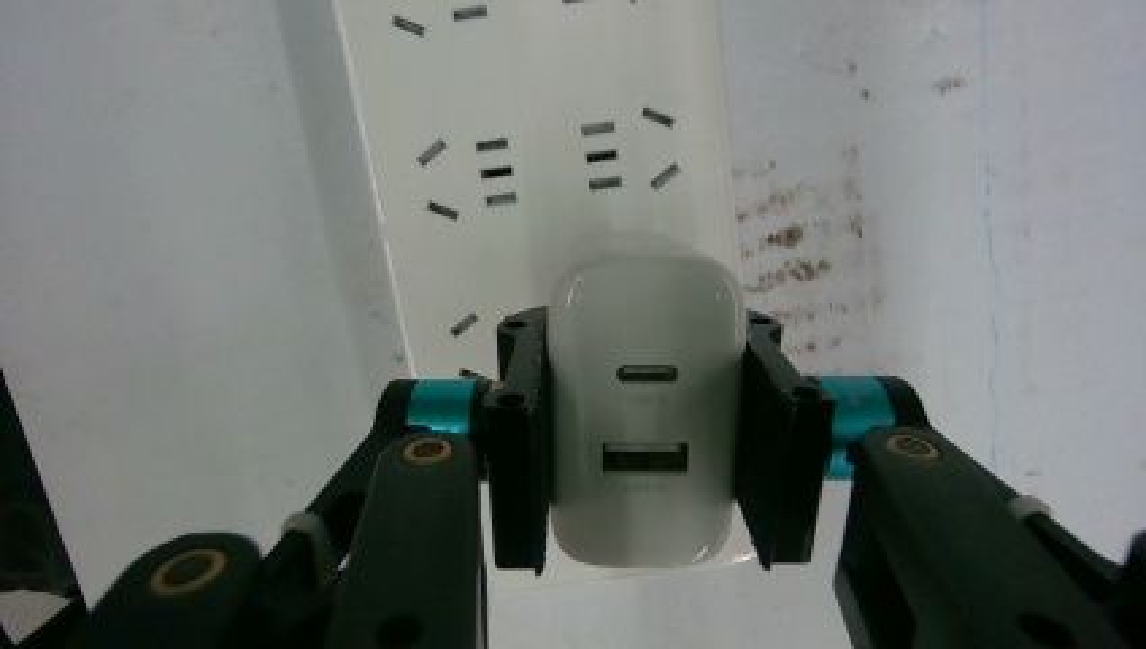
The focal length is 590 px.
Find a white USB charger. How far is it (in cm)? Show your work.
Position in the image: (644, 412)
Opposite edges: (647, 255), (647, 566)
Span in the image = 566 - 255 = 311 px
True span: about 5.2 cm
Depth = focal length * true span / span in the image = 590 * 5.2 / 311 = 9.9 cm
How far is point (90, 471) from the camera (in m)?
0.184
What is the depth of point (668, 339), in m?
0.090
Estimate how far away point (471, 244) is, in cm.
14.2
